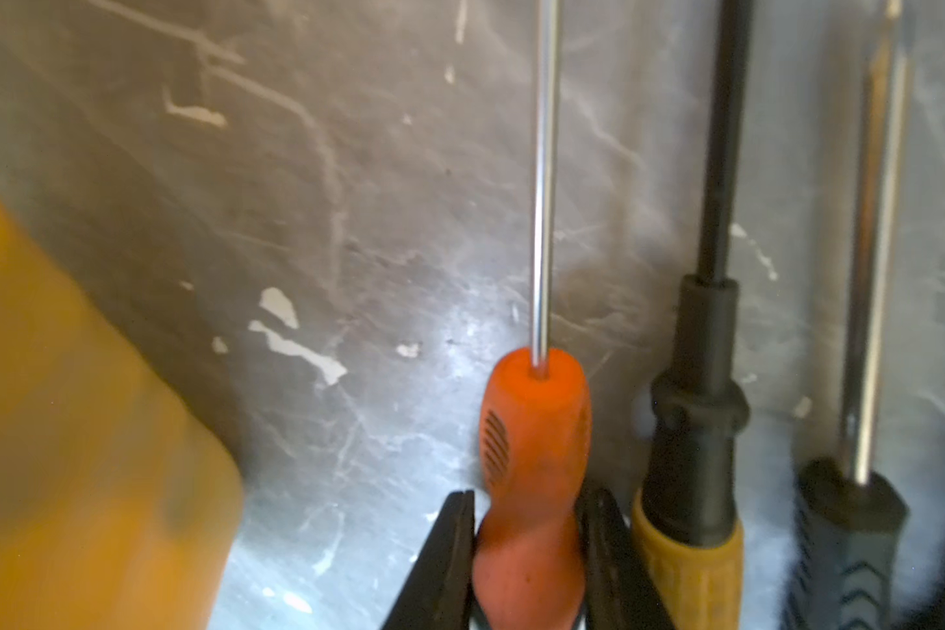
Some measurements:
Operator: how far is the hand from the screwdriver at [850, 508] at the finger tips
Report lengths in cm. Answer in JSON.
Robot: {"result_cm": 6.2}
